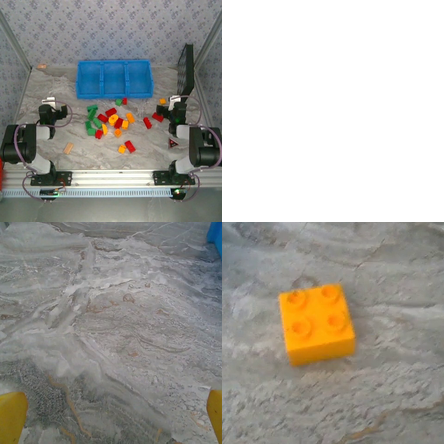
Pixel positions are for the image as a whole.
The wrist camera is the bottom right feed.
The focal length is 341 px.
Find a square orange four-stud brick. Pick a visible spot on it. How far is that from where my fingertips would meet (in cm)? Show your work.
Where the fingertips would meet: at (348, 429), depth ≈ 9.3 cm
Square orange four-stud brick: at (318, 321), depth ≈ 15.9 cm
Ahead = object depth - fingertip depth = 15.9 - 9.3 = 6.6 cm
Right of the fingertips ≈ -1.3 cm
Down from the fingertips ≈ -2.6 cm
Total distance = √(ahead² + right² + down²) = √(6.6² + (-1.3)² + (-2.6)²) = 7.2 cm
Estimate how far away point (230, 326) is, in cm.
17.8
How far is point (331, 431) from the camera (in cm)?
14.9
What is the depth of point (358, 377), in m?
0.163
